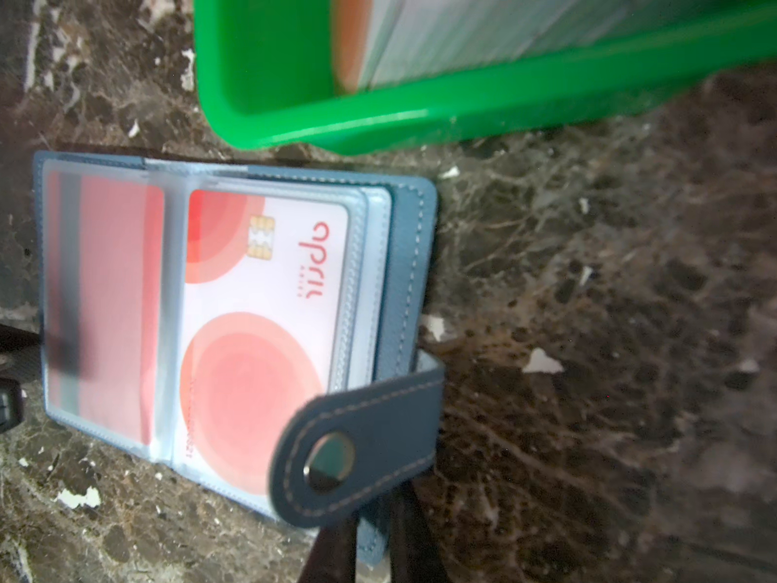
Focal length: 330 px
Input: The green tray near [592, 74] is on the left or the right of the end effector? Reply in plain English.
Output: Should be right.
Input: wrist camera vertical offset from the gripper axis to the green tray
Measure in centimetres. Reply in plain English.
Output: Moving 9.3cm up aligns it.
